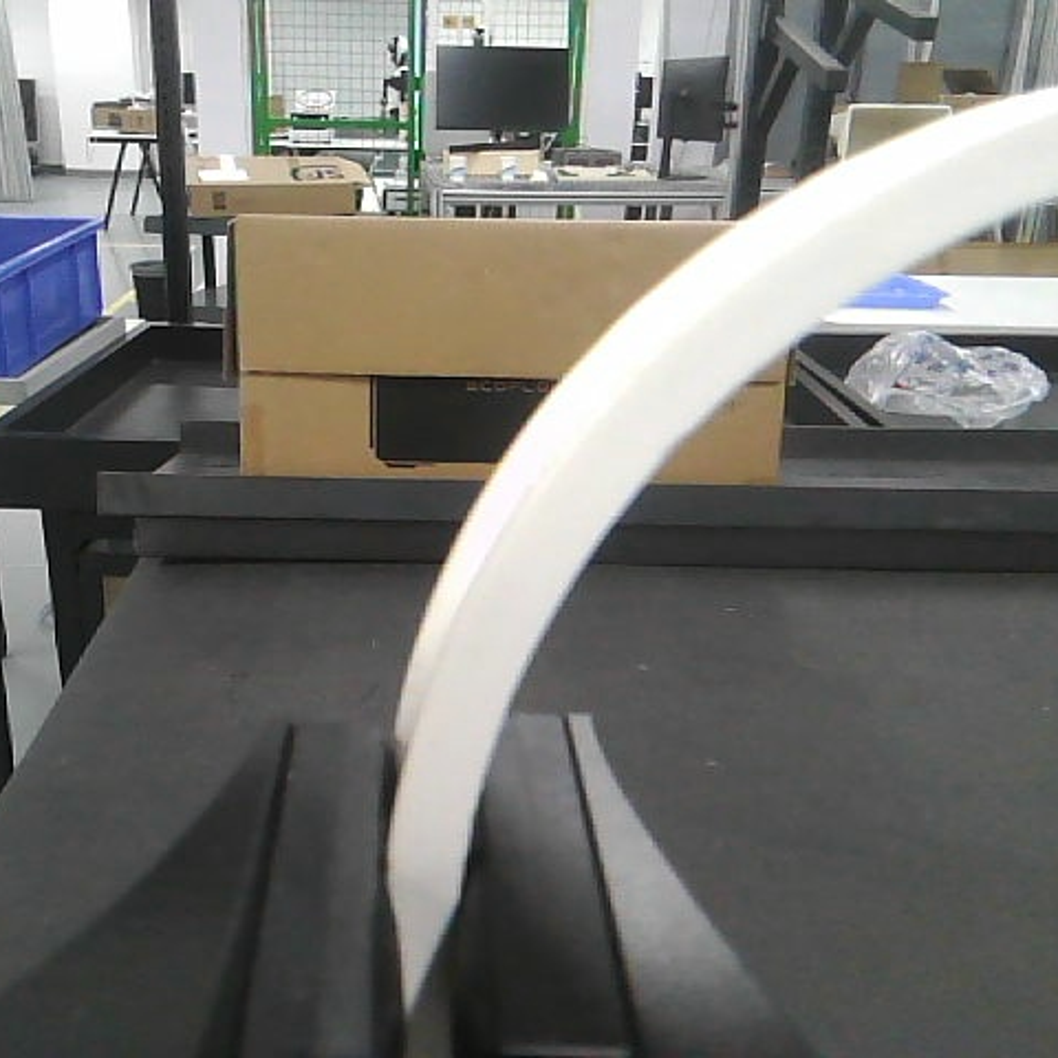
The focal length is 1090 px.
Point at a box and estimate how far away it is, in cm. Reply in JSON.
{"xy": [400, 342], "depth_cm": 91.4}
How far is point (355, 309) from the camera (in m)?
0.906
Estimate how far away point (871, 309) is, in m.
2.122
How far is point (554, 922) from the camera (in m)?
0.078
